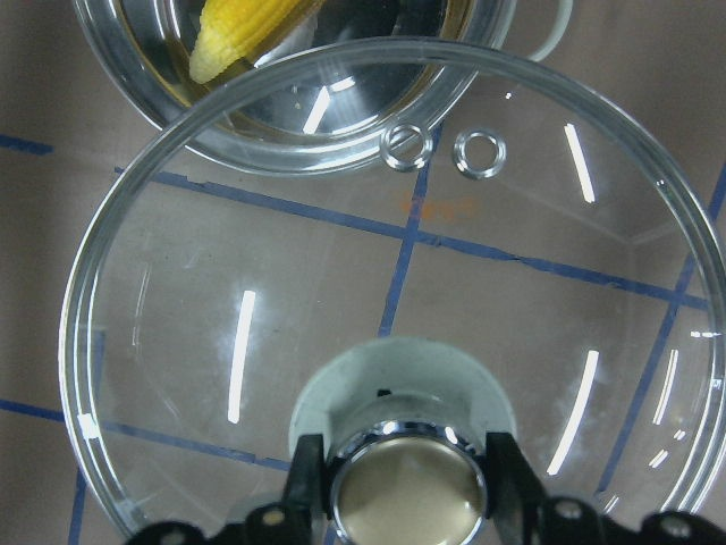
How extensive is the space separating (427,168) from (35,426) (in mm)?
427

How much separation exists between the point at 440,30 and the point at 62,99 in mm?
302

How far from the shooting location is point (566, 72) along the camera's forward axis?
409mm

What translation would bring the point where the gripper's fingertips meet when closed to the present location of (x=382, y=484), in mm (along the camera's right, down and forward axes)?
(-7, -3, -23)

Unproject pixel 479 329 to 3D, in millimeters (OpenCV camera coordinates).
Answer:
(99, 50, 457)

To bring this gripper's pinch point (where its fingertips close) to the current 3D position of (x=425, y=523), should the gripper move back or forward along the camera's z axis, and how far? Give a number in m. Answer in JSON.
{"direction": "back", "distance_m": 0.022}

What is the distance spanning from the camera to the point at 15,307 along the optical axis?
0.46 metres

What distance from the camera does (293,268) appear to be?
0.45m

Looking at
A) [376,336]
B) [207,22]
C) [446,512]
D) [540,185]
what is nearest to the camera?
[446,512]

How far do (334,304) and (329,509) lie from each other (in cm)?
31.7

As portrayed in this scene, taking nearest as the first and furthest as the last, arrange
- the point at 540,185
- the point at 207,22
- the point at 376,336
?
1. the point at 207,22
2. the point at 540,185
3. the point at 376,336

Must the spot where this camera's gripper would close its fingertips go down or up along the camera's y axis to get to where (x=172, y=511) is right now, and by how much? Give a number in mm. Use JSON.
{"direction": "down", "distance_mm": 147}

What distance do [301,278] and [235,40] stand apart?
194 millimetres

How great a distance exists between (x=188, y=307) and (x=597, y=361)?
1.178 feet

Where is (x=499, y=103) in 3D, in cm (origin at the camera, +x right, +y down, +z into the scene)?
(10.5, -13.2, 41.2)

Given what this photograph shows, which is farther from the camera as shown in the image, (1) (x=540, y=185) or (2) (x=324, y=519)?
(1) (x=540, y=185)

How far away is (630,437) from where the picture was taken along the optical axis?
476mm

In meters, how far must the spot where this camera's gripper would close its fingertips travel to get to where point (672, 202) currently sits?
0.13

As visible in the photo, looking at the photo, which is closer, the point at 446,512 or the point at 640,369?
the point at 446,512

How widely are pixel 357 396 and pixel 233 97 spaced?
10.9cm

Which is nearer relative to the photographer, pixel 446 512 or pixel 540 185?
pixel 446 512

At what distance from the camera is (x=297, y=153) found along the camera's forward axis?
30.4 centimetres

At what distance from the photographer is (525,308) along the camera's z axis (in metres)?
0.45

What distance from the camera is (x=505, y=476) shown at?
132 millimetres

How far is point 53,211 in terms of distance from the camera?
1.453 ft

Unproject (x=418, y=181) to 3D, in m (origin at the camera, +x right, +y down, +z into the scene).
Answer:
(0.043, -0.074, 0.430)

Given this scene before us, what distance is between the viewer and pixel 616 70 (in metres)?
0.41
